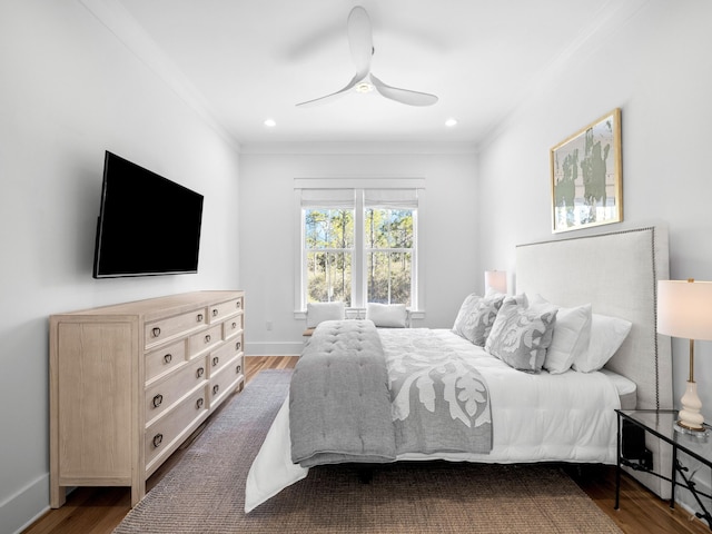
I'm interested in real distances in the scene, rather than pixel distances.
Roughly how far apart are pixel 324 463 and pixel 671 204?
2.28m

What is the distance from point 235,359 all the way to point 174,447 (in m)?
1.15

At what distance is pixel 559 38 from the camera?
2.61 meters

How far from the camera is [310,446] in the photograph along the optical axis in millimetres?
1806

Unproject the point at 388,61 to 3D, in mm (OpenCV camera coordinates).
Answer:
(264, -1653, 2898)

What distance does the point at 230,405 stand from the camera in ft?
10.4

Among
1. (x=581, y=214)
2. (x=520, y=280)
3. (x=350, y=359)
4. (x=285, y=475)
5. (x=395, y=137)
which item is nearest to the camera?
(x=285, y=475)

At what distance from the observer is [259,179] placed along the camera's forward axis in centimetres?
485

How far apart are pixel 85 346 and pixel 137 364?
0.91 ft

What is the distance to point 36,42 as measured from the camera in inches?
70.5

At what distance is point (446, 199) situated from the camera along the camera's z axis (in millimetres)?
4867

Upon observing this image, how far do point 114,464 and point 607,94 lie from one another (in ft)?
12.0

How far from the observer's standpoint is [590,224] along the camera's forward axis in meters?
2.56

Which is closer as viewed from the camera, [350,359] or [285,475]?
[285,475]

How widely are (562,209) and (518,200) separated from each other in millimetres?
826

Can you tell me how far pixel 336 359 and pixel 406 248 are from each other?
9.88 feet

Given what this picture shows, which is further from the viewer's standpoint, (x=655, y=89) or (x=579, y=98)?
(x=579, y=98)

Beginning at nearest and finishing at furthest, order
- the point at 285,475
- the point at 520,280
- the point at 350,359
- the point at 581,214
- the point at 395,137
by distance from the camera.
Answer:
1. the point at 285,475
2. the point at 350,359
3. the point at 581,214
4. the point at 520,280
5. the point at 395,137

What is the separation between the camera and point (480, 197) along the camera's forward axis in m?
4.82

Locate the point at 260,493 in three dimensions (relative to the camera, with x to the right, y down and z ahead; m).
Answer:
(-0.47, 1.13, 1.79)

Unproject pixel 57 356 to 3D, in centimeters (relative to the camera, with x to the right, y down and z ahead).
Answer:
(-152, 46, 183)

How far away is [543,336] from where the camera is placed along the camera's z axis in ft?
7.02
